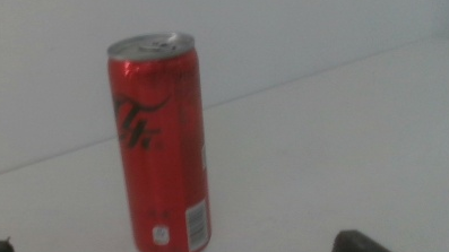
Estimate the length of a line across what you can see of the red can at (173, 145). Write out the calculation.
Real span ≈ 5.0 cm
Opposite edges: (121, 151), (204, 143)
Apparent span = √((204 − 121)² + (151 − 143)²) = 83 px
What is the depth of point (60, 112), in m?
0.51
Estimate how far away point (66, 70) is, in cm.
49.2
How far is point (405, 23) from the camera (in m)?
0.69
